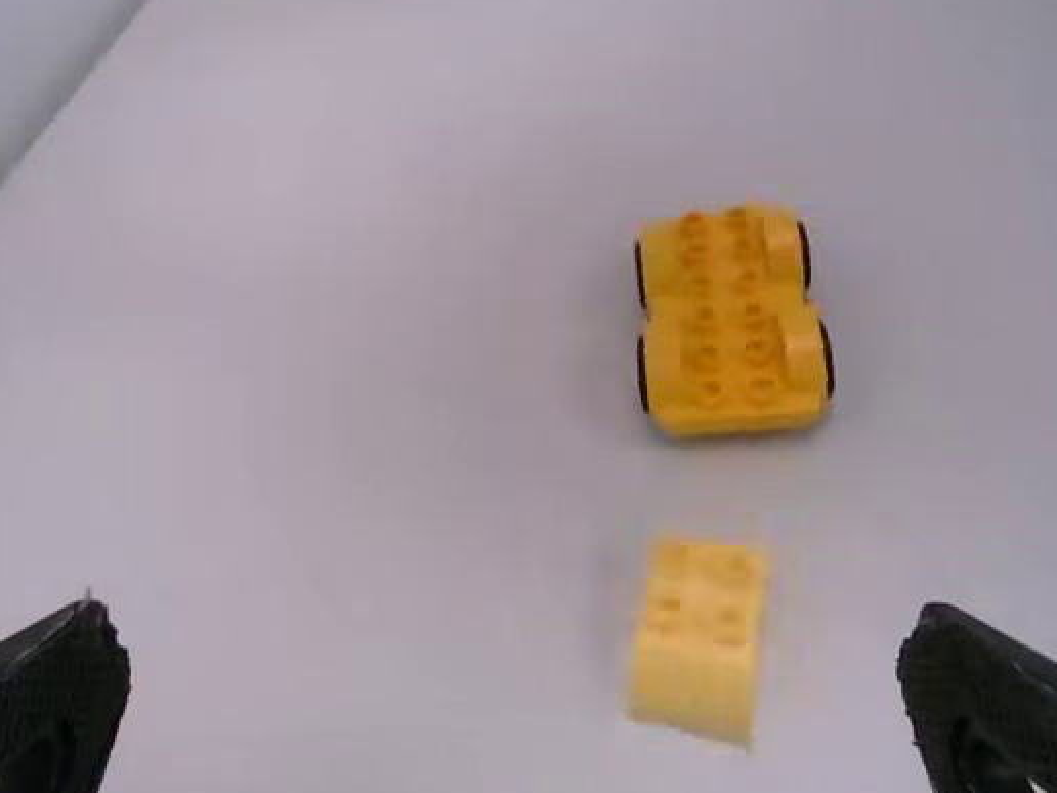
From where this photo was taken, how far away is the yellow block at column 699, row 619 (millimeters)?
That's 213 mm.

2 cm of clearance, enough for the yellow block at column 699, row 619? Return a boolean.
false

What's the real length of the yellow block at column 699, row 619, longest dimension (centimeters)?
Around 5 cm, longest side.

